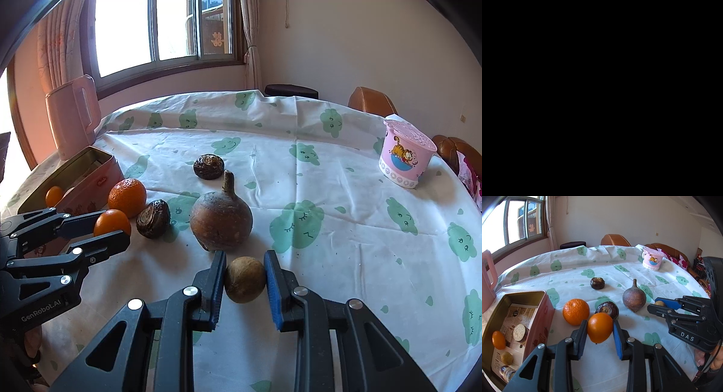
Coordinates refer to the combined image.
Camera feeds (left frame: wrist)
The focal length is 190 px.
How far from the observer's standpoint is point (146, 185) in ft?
0.70

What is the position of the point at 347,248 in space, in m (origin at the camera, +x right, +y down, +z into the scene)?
(0.094, 0.037, 0.146)

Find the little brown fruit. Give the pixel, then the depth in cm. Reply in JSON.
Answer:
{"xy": [244, 279], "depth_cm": 9.8}

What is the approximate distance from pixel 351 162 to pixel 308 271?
0.21 m

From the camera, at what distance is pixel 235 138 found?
0.30m

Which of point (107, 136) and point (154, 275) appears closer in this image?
point (154, 275)

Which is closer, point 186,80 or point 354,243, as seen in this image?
point 354,243

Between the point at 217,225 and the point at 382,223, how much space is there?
0.18 m

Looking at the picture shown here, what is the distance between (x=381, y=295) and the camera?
0.11m

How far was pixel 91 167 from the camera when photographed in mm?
258

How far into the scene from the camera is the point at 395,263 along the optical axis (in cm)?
12.8

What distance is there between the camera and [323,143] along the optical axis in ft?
0.94

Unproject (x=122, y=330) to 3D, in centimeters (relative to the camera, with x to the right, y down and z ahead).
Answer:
(-4.9, 5.0, 5.0)

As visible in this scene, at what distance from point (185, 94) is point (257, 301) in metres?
0.44

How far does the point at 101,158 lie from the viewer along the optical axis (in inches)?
9.27

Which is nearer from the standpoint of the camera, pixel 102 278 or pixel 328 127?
pixel 102 278

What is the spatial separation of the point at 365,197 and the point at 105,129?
24.49 inches

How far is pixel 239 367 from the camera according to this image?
8.6 centimetres
